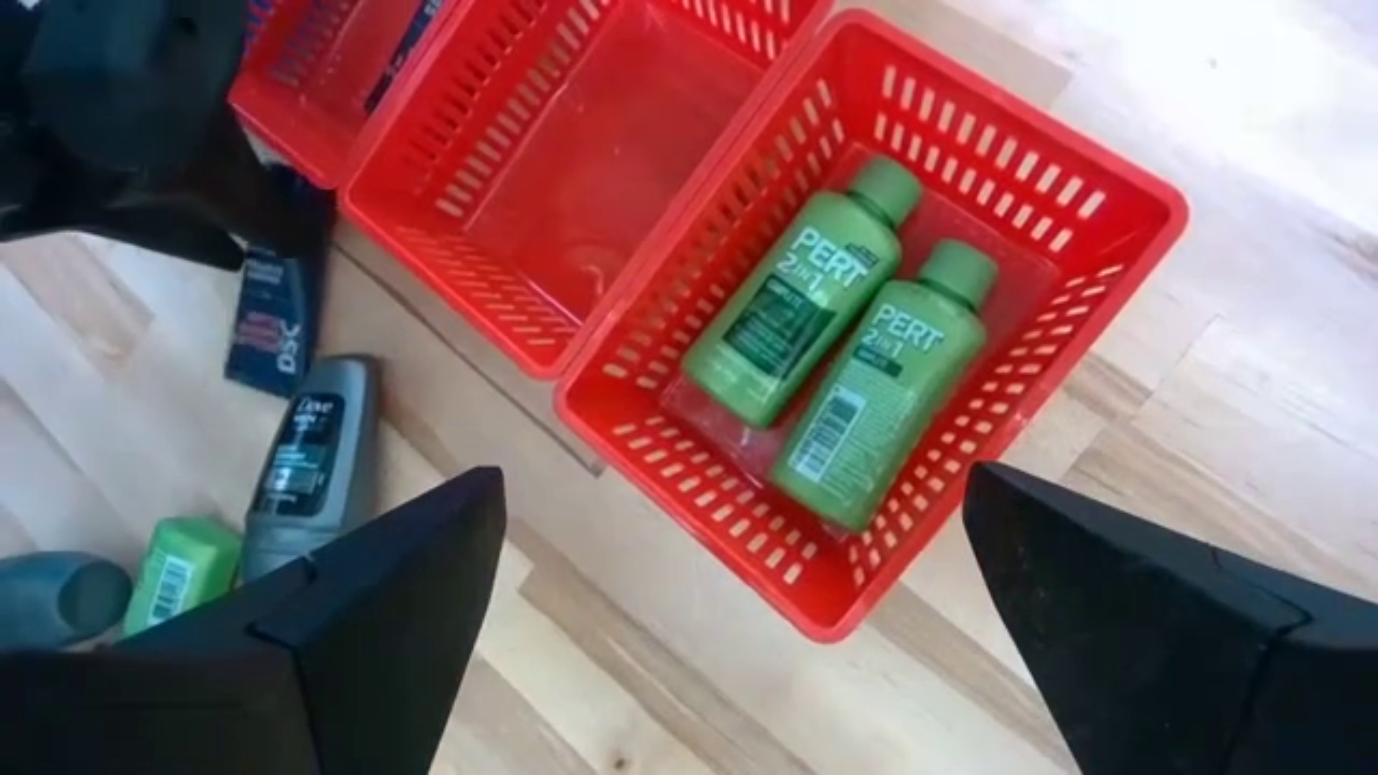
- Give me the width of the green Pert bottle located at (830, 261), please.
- I'd put it at 1.4 inches.
